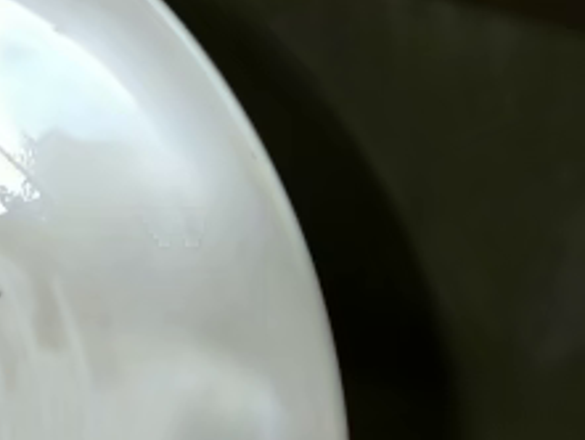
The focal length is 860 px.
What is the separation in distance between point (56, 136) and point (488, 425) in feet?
0.25

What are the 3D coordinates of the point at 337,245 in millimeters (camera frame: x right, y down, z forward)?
(6, 4, 127)

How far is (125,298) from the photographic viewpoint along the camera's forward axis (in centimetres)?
13.2

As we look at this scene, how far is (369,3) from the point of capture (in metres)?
0.13

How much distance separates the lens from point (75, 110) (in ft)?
0.43

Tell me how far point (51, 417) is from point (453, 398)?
61 mm

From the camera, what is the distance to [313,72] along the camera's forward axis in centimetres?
12.7

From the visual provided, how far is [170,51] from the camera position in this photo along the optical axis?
0.12m

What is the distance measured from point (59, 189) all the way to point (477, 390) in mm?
69

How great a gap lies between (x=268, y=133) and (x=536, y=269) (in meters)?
0.04

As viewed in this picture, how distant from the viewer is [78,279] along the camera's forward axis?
13.3 centimetres

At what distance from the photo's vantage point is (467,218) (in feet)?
0.41

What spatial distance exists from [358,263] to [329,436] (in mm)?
25

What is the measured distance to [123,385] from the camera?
0.13 metres

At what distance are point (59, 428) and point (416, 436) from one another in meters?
0.05

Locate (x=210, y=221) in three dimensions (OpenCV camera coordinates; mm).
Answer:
(-12, 0, 128)

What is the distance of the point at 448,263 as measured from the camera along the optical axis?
12.5 centimetres

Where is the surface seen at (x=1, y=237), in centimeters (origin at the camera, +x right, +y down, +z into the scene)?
(-4.6, 0.3, 13.4)
